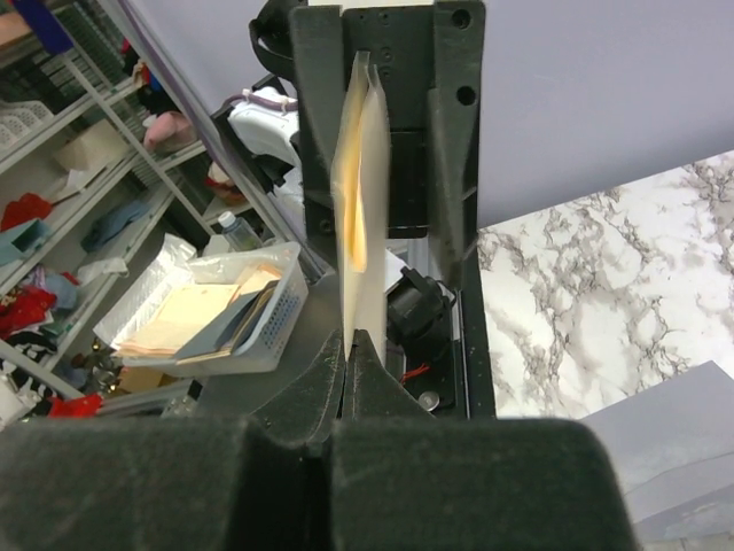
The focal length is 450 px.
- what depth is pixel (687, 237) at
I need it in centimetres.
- 59.8cm.
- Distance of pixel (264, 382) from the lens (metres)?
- 0.783m.
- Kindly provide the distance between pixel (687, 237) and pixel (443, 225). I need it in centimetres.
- 59.8cm.
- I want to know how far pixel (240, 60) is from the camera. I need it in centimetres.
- 67.2cm.
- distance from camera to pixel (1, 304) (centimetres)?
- 182.2cm.
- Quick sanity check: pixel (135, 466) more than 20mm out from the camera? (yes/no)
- Yes.
